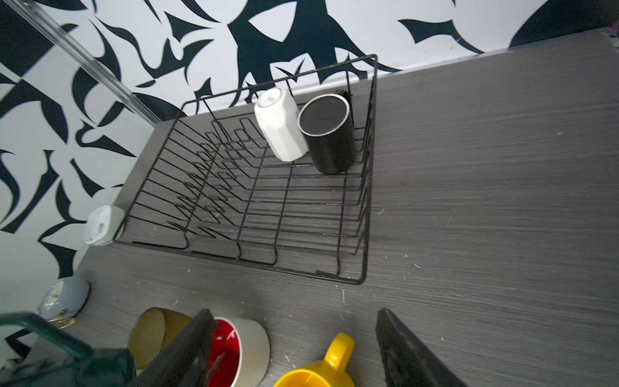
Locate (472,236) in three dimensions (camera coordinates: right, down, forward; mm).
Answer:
(241, 53, 293)

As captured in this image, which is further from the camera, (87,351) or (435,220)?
(435,220)

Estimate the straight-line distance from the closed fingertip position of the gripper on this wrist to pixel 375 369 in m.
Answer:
0.252

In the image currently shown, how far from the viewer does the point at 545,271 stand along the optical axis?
0.252 m

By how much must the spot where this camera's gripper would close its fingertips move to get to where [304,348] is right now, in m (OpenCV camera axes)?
(0.015, 0.153, 0.212)

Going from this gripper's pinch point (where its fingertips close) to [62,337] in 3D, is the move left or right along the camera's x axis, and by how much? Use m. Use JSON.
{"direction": "left", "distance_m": 0.164}

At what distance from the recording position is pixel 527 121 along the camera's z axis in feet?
1.100

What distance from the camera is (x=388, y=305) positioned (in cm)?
29.3

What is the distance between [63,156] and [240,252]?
63.6cm

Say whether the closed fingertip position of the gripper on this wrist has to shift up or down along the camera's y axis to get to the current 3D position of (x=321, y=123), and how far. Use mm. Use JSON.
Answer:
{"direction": "up", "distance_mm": 152}

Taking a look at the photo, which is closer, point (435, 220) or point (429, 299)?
point (429, 299)

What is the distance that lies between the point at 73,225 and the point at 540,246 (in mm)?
1032

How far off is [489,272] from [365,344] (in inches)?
7.02

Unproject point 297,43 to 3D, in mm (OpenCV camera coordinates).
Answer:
(5, -335, 508)

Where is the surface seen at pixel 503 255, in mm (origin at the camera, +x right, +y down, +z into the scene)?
(262, 71, 272)

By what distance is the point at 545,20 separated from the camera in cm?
38.7

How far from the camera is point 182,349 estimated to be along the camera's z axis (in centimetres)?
7.0

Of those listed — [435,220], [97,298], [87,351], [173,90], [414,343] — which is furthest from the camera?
[173,90]

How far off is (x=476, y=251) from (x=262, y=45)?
0.576 metres

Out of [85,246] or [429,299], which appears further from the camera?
[85,246]

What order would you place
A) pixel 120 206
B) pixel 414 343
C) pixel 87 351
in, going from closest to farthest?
pixel 414 343, pixel 87 351, pixel 120 206

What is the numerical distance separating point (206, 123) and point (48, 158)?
0.426 meters

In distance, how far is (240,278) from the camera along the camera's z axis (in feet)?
1.293

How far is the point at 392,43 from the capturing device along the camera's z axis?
0.467 meters

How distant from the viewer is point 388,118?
43.4 cm

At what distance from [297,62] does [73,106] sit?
0.674 meters

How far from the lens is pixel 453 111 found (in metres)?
0.388
